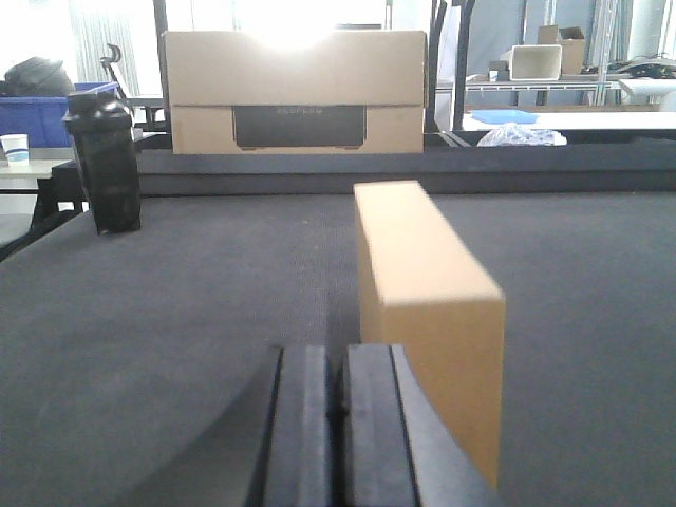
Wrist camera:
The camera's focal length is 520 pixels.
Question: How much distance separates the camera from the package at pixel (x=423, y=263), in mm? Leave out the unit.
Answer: 264

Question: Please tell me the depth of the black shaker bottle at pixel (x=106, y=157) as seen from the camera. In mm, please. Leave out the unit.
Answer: 728

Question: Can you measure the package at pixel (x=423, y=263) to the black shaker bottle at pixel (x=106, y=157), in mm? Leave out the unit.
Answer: 595

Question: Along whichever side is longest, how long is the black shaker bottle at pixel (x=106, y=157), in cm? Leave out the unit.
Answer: 19.9

